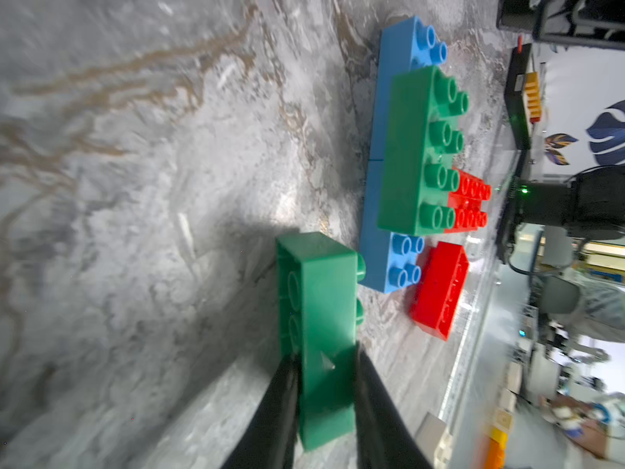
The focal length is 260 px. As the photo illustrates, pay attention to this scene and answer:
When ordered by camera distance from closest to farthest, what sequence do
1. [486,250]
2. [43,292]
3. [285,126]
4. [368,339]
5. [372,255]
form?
[43,292]
[285,126]
[372,255]
[368,339]
[486,250]

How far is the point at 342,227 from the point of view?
0.12 metres

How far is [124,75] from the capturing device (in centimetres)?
6.4

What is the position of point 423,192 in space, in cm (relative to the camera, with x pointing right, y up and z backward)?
(4.7, 1.7, -10.7)

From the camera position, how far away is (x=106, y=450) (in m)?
0.08

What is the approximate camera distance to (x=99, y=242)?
0.07 meters

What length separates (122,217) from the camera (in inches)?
2.72

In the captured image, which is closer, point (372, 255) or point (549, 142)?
point (372, 255)

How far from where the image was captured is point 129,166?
0.07 metres

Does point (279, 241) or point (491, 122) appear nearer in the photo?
point (279, 241)

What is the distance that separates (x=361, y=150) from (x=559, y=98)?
660mm

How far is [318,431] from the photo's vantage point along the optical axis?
0.09m

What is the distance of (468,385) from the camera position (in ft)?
1.10

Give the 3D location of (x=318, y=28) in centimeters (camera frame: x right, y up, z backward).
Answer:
(0.2, 7.4, -9.8)

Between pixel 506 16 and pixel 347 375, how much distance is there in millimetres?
310

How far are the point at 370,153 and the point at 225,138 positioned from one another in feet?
0.24

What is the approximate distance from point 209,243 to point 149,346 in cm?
3.1
